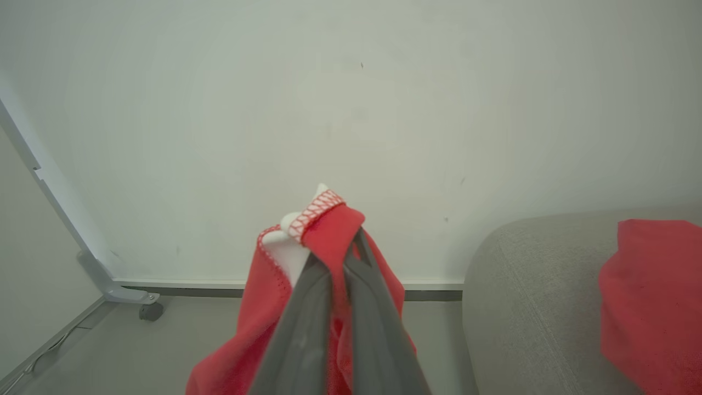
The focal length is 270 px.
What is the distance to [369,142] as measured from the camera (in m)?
0.53

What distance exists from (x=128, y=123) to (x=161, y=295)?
1.800 ft

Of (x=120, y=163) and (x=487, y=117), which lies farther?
(x=120, y=163)

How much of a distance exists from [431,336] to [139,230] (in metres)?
0.86

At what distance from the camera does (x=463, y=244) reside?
600 mm

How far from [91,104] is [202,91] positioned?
1.016ft

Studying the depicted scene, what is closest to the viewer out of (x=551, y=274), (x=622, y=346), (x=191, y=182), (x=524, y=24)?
(x=622, y=346)

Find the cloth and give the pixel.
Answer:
[323, 219]

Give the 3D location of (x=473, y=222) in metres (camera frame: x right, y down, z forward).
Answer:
(0.262, 0.012, 0.570)

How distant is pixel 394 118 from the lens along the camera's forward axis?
1.632 ft

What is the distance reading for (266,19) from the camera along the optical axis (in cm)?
45.3

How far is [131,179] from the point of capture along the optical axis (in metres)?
0.67

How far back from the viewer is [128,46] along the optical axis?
1.675 feet

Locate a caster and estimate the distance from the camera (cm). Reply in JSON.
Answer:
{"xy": [148, 311], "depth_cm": 76.2}

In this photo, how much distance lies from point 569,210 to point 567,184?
0.196 ft

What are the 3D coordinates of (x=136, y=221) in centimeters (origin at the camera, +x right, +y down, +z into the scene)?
(-62.3, 1.4, 74.0)

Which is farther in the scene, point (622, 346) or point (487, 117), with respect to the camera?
point (487, 117)

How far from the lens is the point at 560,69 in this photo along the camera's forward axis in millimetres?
415

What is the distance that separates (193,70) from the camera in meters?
0.52
